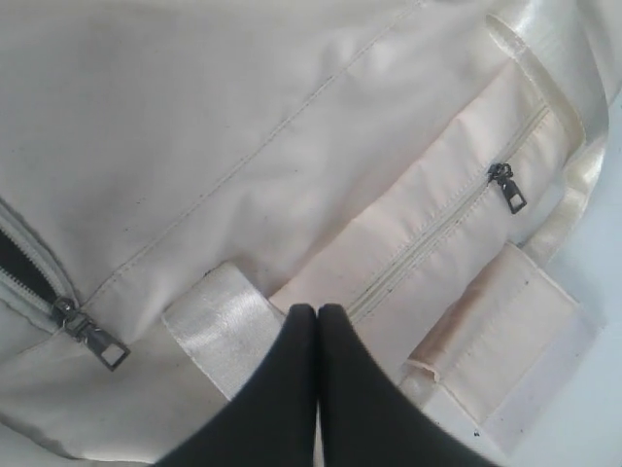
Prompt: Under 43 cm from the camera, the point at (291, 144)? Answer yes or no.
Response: Yes.

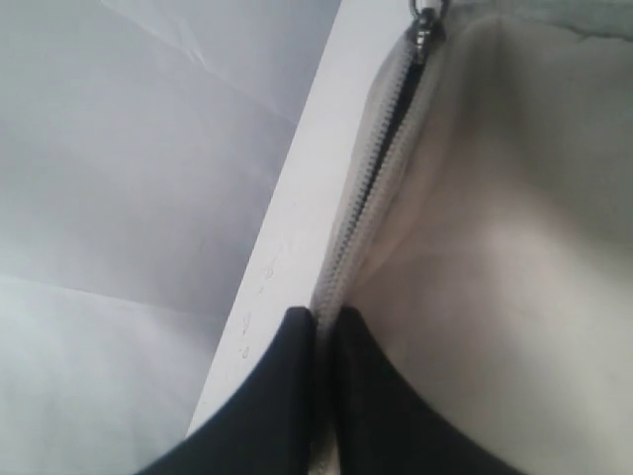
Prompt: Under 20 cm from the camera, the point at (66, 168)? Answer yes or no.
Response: No.

